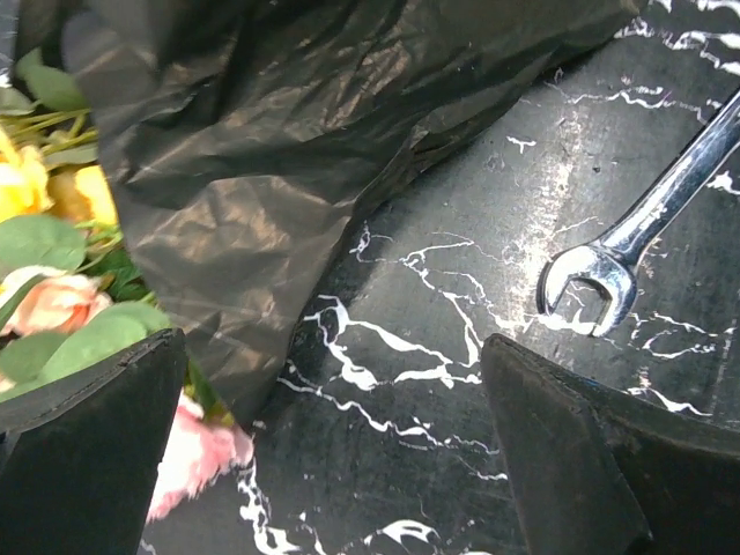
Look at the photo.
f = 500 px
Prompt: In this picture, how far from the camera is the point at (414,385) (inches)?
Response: 11.0 inches

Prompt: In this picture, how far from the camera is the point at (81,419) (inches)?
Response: 3.4 inches

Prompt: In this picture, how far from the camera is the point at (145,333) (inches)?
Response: 9.2 inches

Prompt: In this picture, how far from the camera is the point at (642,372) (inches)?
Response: 10.9 inches

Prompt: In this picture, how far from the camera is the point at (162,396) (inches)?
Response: 5.0 inches

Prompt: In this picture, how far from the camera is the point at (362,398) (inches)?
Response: 11.1 inches

